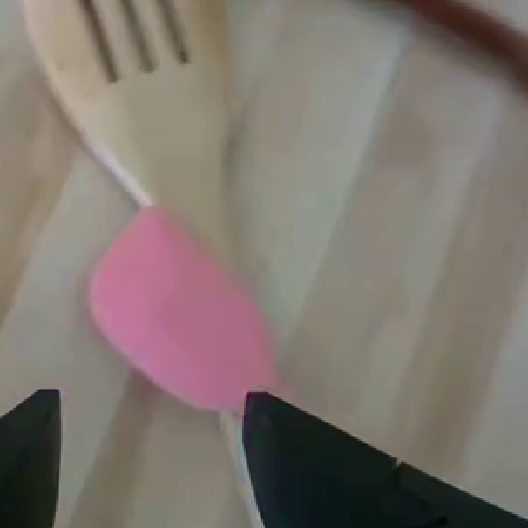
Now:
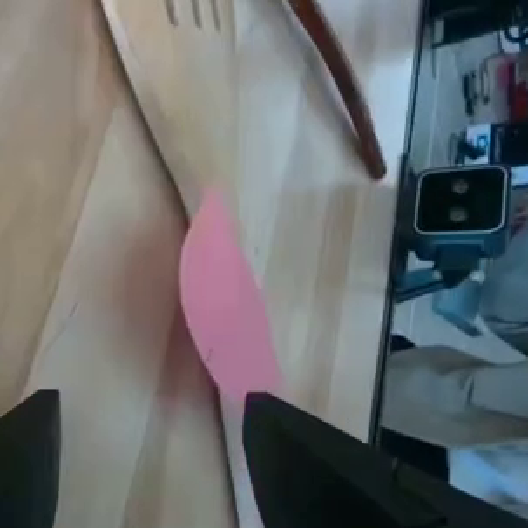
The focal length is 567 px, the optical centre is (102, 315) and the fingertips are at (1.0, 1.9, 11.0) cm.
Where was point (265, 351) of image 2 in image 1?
[255, 350]
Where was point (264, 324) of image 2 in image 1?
[255, 326]
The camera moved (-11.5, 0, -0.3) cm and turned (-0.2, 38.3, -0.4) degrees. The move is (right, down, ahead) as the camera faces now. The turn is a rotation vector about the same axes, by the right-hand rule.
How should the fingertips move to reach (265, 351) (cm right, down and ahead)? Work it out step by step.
Same point in image 1: (255, 350)
Lens distortion: small
Corrected for the turn = (255, 350) rotated by (0.2, -38.3, 0.4) degrees = (-141, 349)
Shift in x = -141 − 265 = -406 px
Pixels from centre = -141 − 102 = -243 px
Depth = (focal length × move right − pixels from centre × move ahead) / shift = (567 × (-11.5) − (-243) × (-0.3)) / (-406) = (-6520.5 − 72.9) / (-406) = -6593.4 / (-406) = 16.2 cm
Right of the camera = (x − centre x) × depth / focal length = (265 − 102) × 16.2 / 567 = 4.7 cm
Down from the camera = (y − centre y) × depth / focal length = (351 − 315) × 16.2 / 567 = 1.0 cm
Offset = (right, down, depth) − fingertips = (4.7, 1.0, 16.2) − (1.0, 1.9, 11.0) = (3.7, -0.9, 5.2) cm
Between the fingers? no
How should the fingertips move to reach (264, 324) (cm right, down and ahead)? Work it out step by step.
Same point in image 1: (255, 326)
Lens distortion: small
Corrected for the turn = (255, 326) rotated by (0.2, -38.3, 0.4) degrees = (-141, 324)
Shift in x = -141 − 264 = -405 px
Pixels from centre = -141 − 102 = -243 px
Depth = (focal length × move right − pixels from centre × move ahead) / shift = (567 × (-11.5) − (-243) × (-0.3)) / (-405) = (-6520.5 − 72.9) / (-405) = -6593.4 / (-405) = 16.3 cm
Right of the camera = (x − centre x) × depth / focal length = (264 − 102) × 16.3 / 567 = 4.7 cm
Down from the camera = (y − centre y) × depth / focal length = (324 − 315) × 16.3 / 567 = 0.3 cm
Offset = (right, down, depth) − fingertips = (4.7, 0.3, 16.3) − (1.0, 1.9, 11.0) = (3.7, -1.6, 5.3) cm
Between the fingers? no
